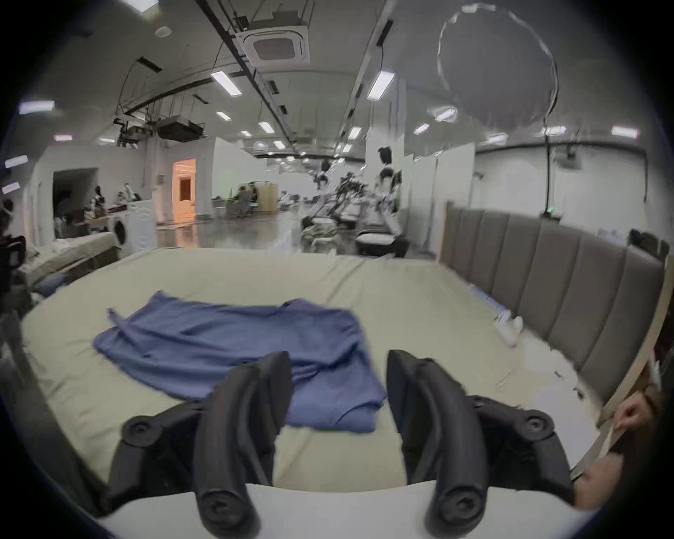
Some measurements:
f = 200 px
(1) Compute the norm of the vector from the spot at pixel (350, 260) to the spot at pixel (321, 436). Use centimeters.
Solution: About 75.3 centimeters, straight-line.
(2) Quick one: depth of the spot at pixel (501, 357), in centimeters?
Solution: Looks like 32.0 centimeters.
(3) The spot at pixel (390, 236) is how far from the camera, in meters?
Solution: Looks like 2.474 meters.
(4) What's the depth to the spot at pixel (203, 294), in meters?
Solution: It's about 0.524 meters away.
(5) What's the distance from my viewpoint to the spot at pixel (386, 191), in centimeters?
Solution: Somewhere near 238.6 centimeters.
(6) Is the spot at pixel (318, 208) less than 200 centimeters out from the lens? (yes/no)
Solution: no
